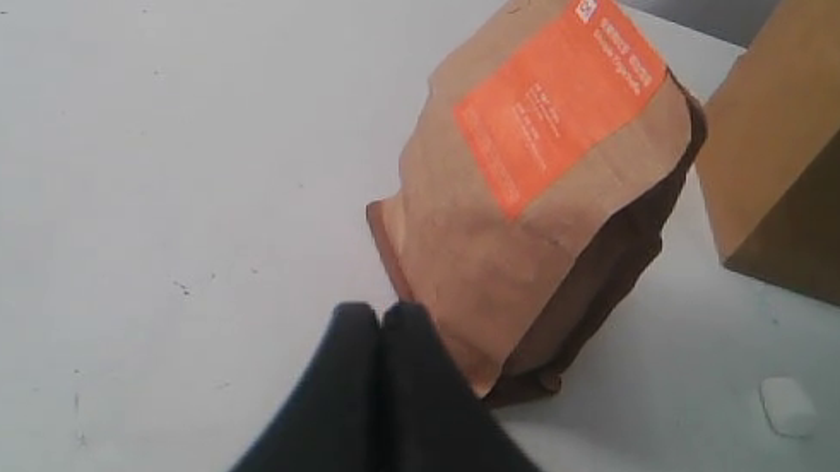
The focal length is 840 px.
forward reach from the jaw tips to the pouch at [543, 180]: 8 in
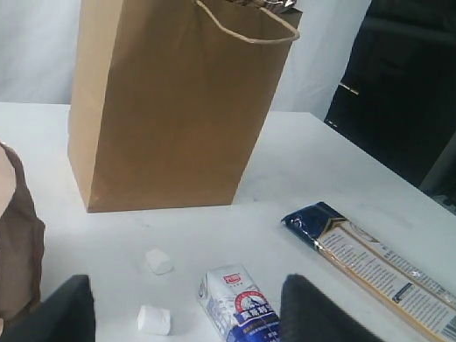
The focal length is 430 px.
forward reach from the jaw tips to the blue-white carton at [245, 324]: 9 in
